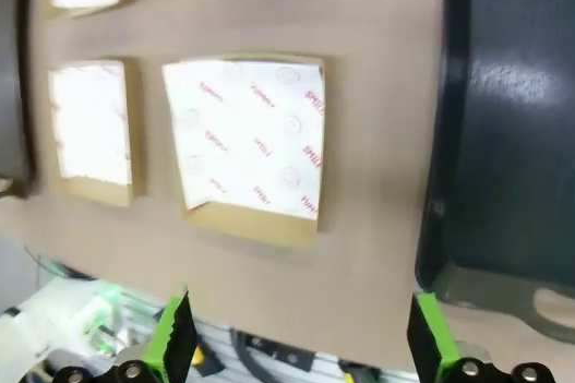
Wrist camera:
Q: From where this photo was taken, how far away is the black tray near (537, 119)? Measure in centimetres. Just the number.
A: 23.4
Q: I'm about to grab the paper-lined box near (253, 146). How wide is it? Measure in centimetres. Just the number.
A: 12.4
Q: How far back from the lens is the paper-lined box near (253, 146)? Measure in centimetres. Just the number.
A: 33.0
